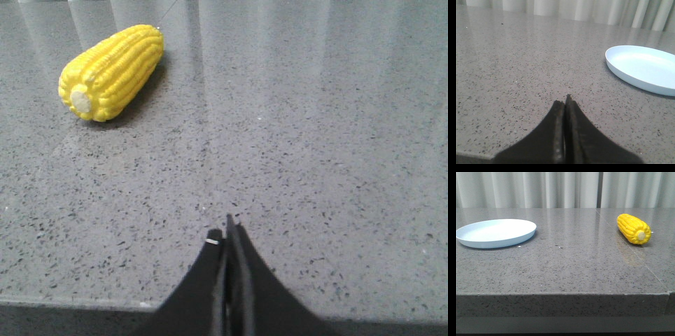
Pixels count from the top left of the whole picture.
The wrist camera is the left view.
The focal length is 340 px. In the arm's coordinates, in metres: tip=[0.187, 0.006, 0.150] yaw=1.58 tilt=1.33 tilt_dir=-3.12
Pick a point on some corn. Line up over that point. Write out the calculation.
Corn: pixel (111, 71)
Spot straight below the gripper: (237, 325)
Gap right in the picture ~ -0.086 m
Gap up in the picture ~ 0.176 m
Picture right, in the arm's axes = (cos(yaw), sin(yaw)) = (cos(1.58), sin(1.58)) = (-0.009, 1.000)
Picture up, in the arm's axes = (-sin(yaw), cos(yaw)) = (-1.000, -0.009)
Move = gap right * picture right + gap up * picture up = -0.086 * (-0.009, 1.000) + 0.176 * (-1.000, -0.009) = (-0.175, -0.088) m
New position = tip + move = (0.187, 0.006) + (-0.175, -0.088) = (0.012, -0.082) m
Distance to move = sqrt((-0.175)**2 + (-0.088)**2) = 0.196 m
Already lined up (within 0.02 m)? 0.196 >= 0.02, so no
